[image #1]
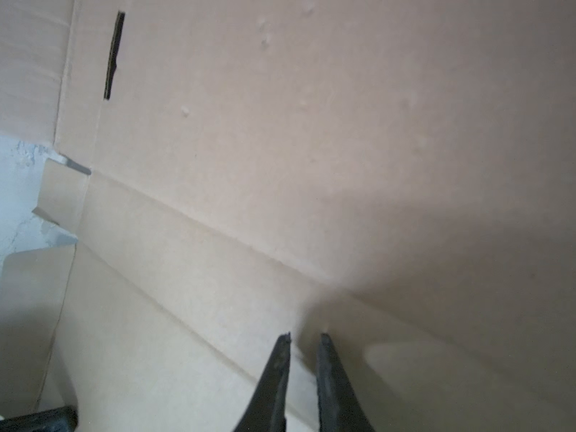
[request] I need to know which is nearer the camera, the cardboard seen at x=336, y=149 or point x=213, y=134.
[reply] Looks like the cardboard seen at x=336, y=149.
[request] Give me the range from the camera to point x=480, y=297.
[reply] It's about 7.4cm away.
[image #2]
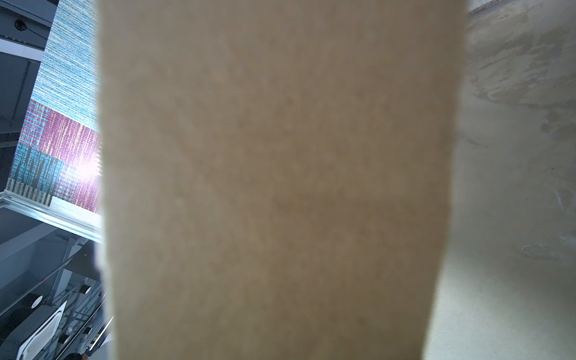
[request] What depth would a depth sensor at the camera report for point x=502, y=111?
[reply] About 29.1cm.
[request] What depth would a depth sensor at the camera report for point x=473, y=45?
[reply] About 38.2cm.
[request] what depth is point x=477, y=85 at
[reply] Roughly 34.1cm.
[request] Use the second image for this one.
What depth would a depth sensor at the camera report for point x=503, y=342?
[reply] Point x=503, y=342 sits about 20.2cm away.
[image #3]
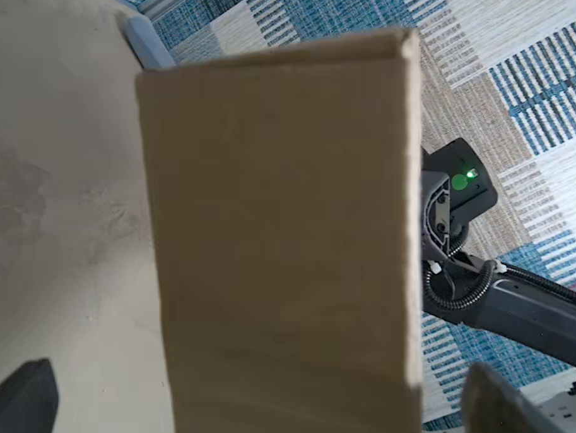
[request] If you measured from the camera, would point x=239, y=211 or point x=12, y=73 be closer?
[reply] That would be point x=239, y=211.
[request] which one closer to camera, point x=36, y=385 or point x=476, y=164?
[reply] That would be point x=36, y=385.
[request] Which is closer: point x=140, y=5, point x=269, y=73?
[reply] Point x=269, y=73 is nearer the lens.
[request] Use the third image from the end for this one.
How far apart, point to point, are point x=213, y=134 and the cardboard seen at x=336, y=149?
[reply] approx 6.7cm
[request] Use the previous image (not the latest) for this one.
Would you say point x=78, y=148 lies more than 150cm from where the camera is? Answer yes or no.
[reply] No
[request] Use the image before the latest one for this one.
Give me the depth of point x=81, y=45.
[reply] The depth is 61.9cm.
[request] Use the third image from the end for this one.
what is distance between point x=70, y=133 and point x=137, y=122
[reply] Close to 9.4cm.
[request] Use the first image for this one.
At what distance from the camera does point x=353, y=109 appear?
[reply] 9.2cm or so.
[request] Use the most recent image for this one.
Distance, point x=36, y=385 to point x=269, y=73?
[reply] Close to 7.7cm.
